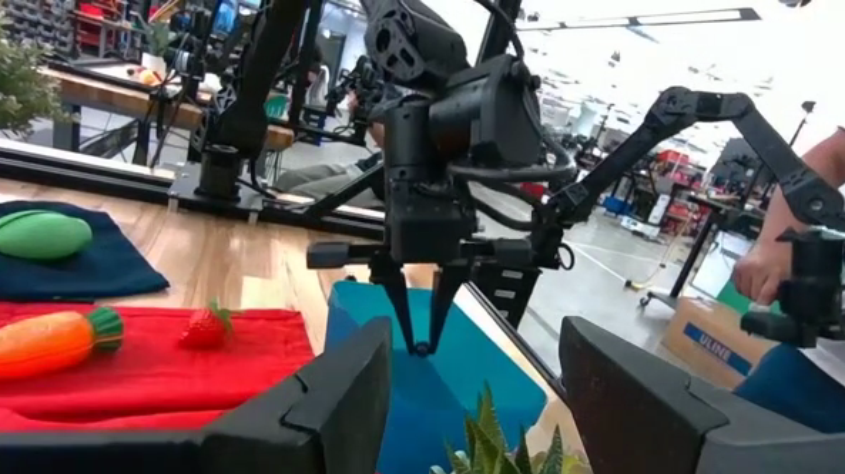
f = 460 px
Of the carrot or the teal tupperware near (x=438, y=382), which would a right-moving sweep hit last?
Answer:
the teal tupperware
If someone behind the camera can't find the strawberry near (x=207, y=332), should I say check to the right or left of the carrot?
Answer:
right
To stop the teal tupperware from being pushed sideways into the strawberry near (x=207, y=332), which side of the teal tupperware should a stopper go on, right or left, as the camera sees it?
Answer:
left
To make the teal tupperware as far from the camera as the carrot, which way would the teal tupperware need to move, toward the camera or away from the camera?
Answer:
toward the camera
